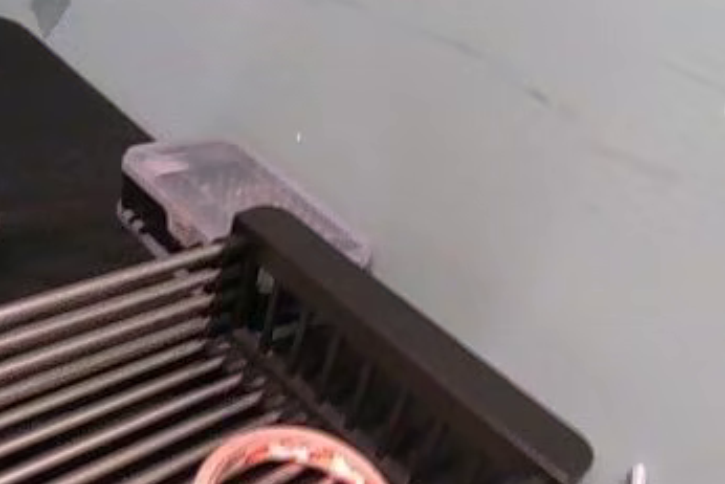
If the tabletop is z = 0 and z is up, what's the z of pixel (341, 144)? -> 9.1 cm
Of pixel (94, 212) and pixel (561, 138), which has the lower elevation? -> pixel (94, 212)
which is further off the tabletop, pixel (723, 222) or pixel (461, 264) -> pixel (723, 222)
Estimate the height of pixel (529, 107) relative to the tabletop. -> 16.8 cm
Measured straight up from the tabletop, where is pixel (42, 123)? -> 0.0 cm
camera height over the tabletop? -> 29.9 cm
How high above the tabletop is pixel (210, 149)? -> 5.1 cm
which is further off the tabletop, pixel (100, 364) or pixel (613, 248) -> pixel (613, 248)
